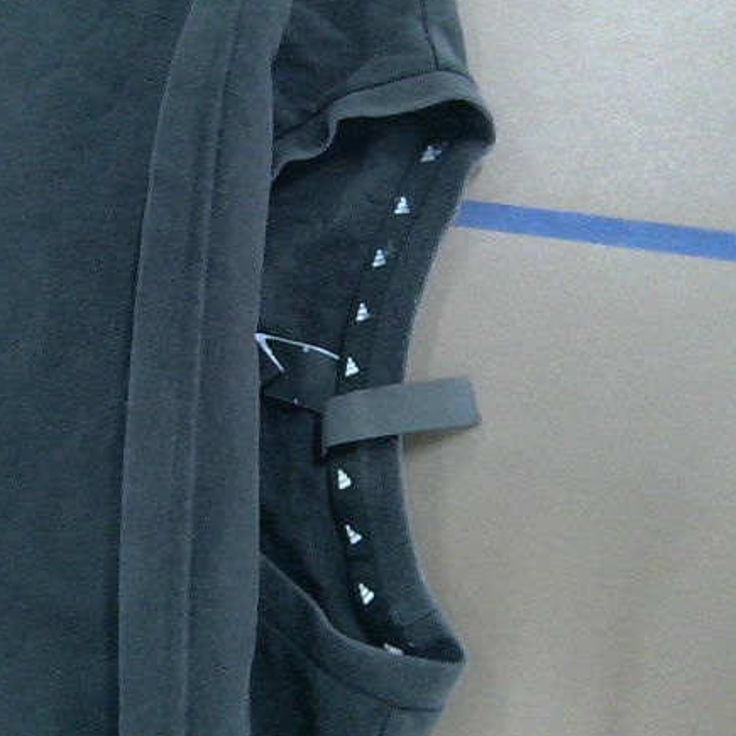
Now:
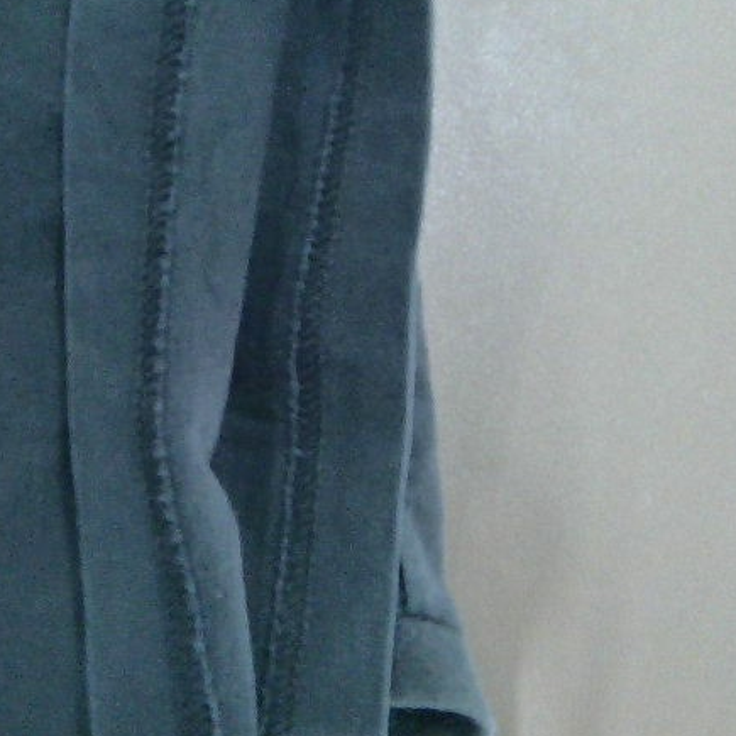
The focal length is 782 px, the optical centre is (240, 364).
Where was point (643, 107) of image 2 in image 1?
out of view
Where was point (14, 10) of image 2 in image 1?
out of view
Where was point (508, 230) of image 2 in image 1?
out of view
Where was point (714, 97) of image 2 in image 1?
out of view
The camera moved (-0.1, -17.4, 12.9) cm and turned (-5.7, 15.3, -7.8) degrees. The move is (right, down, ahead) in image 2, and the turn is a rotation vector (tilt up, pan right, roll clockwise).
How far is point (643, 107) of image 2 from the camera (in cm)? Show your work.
In image 1: out of view, so can't triangulate
Depth ≈ 17.3 cm
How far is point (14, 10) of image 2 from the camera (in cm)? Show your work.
In image 1: out of view, so can't triangulate
Depth ≈ 14.7 cm
